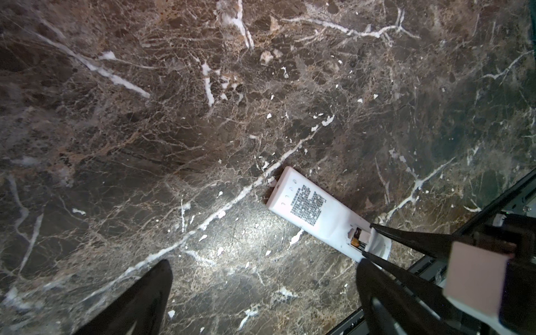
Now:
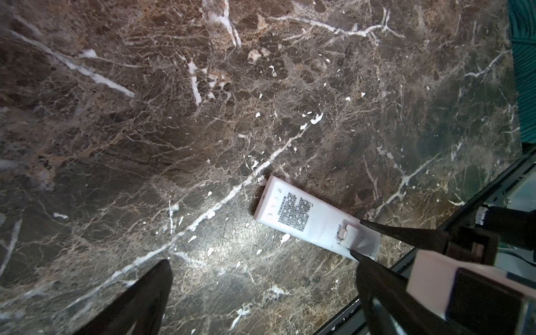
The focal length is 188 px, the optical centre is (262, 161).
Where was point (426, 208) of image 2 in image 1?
[439, 213]
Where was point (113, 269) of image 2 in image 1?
[127, 265]
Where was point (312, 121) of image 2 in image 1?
[323, 122]
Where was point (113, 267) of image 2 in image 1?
[127, 263]
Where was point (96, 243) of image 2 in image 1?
[111, 239]
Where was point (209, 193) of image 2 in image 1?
[220, 192]
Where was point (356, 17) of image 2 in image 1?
[370, 18]
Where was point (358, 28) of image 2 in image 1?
[371, 29]
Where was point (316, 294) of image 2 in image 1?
[324, 297]
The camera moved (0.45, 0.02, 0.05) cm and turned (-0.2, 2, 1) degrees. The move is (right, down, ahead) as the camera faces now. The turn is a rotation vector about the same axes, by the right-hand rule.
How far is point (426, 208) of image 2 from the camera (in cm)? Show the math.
In image 1: (439, 213)
Lens distortion: small
Corrected for the turn = (439, 213) rotated by (0.2, -2, -1) degrees = (428, 208)
Shift in x = 428 - 426 = 2 px, too small to triangulate
Estimated depth ~ 32.6 cm
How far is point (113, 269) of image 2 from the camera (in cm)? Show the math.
In image 1: (127, 265)
Lens distortion: small, but non-square pixels can throw off triangulation
Estimated depth ~ 16.6 cm
